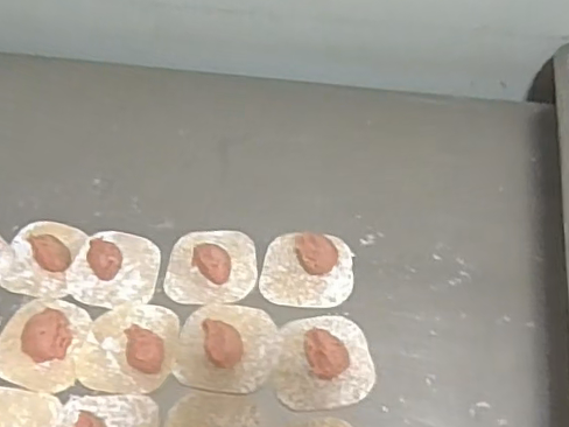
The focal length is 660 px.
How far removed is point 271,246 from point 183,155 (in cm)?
15.2

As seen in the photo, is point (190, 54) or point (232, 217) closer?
point (232, 217)

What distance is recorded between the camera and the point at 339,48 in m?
0.803

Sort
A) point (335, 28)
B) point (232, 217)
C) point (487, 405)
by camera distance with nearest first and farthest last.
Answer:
point (487, 405) < point (232, 217) < point (335, 28)

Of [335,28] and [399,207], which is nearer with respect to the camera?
[399,207]

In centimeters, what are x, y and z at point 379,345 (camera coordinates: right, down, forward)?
(7.7, 10.7, 53.7)

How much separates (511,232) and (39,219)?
1.448 ft

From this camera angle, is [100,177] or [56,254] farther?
[100,177]

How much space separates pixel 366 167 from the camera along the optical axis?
25.94 inches

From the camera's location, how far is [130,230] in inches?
24.15

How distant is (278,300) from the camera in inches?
22.21

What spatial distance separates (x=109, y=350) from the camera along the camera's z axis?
0.533 metres

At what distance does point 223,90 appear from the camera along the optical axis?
745 millimetres

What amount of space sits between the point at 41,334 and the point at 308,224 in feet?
0.823

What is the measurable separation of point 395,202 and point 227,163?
17.2 centimetres

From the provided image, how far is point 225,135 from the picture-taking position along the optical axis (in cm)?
69.8

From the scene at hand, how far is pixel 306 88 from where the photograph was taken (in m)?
0.738

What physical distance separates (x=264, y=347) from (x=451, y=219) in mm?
219

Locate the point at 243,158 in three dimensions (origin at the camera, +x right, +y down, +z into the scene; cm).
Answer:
(-4.2, -5.7, 67.5)

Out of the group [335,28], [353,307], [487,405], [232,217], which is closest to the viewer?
[487,405]

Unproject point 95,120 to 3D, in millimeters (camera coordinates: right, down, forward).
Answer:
(-205, -100, 708)

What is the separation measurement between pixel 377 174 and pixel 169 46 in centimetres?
32.9

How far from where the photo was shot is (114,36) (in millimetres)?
850
